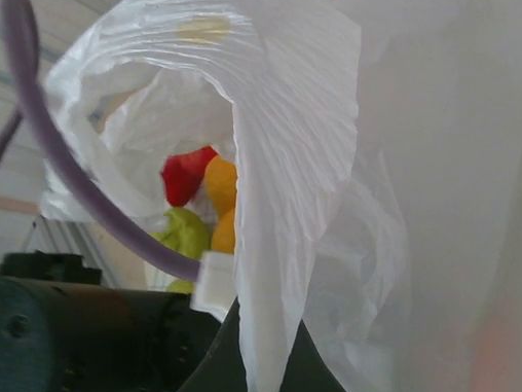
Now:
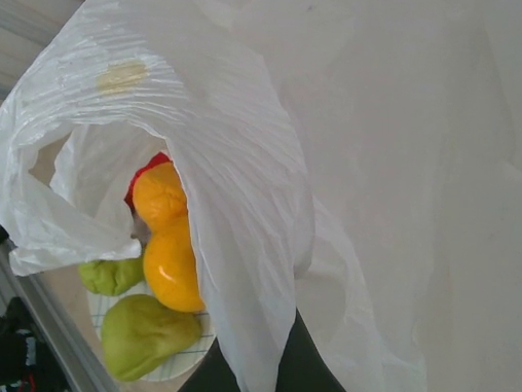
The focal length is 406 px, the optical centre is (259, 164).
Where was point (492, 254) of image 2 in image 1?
out of view
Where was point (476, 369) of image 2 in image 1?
out of view
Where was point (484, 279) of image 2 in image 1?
out of view
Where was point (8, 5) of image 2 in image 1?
out of view
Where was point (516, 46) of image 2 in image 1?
out of view
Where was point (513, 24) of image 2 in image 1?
out of view
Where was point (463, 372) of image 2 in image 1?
out of view
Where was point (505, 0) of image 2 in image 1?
out of view
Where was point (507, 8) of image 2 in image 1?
out of view
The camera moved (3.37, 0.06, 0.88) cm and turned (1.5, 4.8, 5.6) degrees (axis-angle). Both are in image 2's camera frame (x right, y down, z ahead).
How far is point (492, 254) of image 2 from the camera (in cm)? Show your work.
Match in image 1: out of view, so can't triangulate
Depth ≈ 24.8 cm
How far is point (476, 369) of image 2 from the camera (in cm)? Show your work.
Match in image 1: out of view, so can't triangulate
Depth ≈ 24.0 cm
